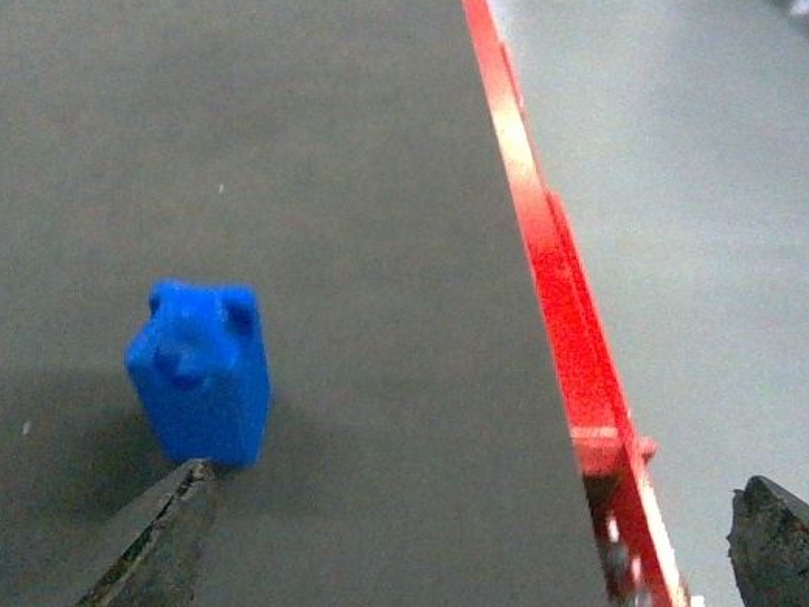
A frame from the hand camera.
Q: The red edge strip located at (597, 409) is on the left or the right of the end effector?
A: right
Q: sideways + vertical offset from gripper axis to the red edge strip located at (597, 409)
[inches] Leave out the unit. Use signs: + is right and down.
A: 3.6, 5.9
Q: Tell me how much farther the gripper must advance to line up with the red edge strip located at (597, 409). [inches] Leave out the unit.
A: 8.1
